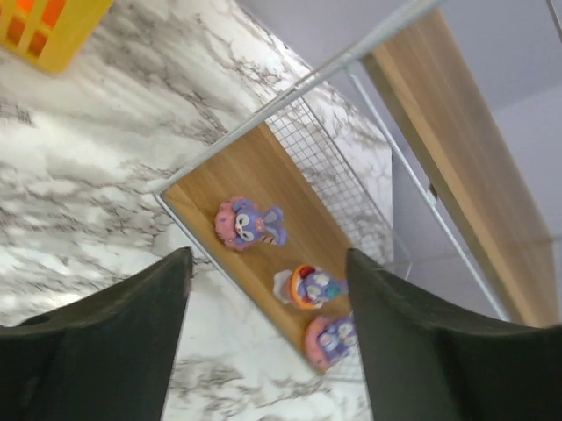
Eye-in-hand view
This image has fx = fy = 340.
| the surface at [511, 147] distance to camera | 24 in |
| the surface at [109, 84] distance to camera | 13 in |
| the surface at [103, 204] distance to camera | 12 in |
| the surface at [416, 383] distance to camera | 3 in |
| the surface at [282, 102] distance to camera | 8 in |
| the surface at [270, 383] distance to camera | 15 in |
